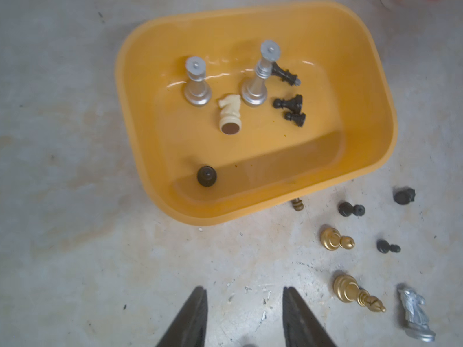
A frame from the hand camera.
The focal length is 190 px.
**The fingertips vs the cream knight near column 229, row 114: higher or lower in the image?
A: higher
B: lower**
B

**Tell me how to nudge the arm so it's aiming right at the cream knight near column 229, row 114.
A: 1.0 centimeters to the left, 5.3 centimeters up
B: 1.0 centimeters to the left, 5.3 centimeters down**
A

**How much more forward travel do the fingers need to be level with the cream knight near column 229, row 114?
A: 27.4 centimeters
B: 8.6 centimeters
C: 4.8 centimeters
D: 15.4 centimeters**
D

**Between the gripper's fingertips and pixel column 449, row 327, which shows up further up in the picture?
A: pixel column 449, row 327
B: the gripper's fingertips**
B

